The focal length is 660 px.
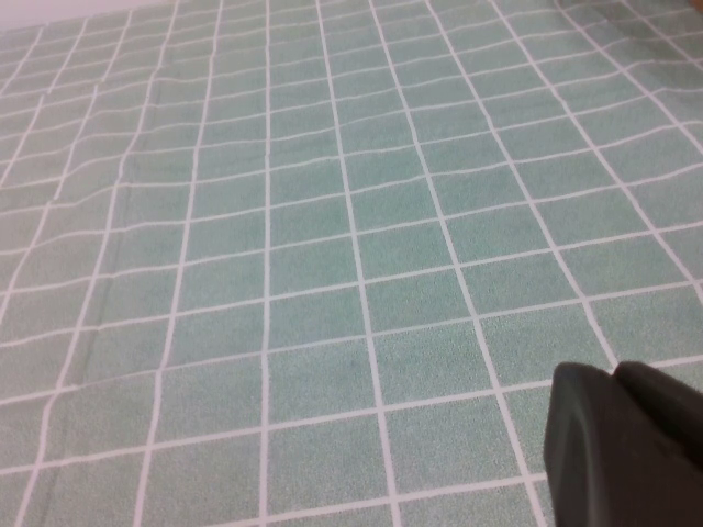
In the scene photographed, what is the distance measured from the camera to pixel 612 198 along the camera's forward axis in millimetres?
338

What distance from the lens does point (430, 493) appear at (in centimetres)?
23.8

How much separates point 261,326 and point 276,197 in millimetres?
104

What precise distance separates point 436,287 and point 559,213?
0.08m

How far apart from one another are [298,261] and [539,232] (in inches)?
4.83

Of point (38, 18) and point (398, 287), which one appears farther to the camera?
point (38, 18)

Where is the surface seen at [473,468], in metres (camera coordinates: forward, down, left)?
(0.242, 0.071, -0.046)

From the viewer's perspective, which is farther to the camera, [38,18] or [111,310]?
[38,18]

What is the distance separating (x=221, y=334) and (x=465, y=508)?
140 mm

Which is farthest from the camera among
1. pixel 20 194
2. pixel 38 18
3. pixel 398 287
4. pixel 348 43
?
pixel 38 18

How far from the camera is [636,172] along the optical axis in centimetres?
35.0

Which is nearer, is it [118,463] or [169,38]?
[118,463]

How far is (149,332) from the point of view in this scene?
1.058 ft

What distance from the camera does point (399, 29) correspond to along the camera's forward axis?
53.3cm

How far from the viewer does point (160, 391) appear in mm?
294

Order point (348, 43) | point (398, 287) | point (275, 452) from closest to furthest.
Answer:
point (275, 452) → point (398, 287) → point (348, 43)

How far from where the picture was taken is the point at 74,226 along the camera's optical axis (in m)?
0.40

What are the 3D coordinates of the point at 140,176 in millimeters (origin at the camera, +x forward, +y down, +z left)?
(431, -62, 134)

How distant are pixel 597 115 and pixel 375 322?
200 mm

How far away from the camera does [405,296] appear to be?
0.31m

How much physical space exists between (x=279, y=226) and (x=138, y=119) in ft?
0.62

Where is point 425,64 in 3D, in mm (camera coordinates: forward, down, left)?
(481, -151, -57)

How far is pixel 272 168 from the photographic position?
0.41 metres
